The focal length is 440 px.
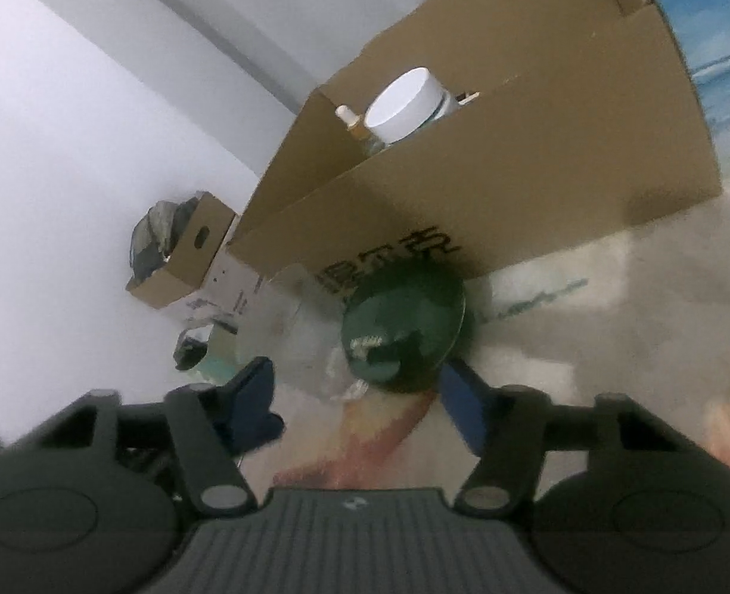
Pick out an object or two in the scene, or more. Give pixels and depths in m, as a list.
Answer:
- green container (400, 336): 0.249 m

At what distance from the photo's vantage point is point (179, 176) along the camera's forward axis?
1323mm

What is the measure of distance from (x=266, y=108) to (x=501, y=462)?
145.4cm

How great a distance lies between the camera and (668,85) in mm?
148

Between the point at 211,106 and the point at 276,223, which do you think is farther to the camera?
the point at 211,106

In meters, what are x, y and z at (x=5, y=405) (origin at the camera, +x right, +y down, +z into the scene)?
(-1.237, 0.407, 1.121)

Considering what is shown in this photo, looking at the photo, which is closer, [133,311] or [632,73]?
[632,73]

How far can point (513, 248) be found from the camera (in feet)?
0.883

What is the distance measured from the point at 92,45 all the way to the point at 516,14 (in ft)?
3.741

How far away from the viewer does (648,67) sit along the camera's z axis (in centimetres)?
14.5

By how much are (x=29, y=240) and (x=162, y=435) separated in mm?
1660

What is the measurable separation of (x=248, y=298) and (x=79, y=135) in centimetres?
84.7

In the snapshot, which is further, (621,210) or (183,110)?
(183,110)

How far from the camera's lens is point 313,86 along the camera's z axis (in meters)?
1.298

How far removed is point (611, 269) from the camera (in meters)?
0.224

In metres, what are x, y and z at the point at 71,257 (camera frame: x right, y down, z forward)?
(-1.081, -0.125, 1.361)

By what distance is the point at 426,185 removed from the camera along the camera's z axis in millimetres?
241

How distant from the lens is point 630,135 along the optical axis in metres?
0.177
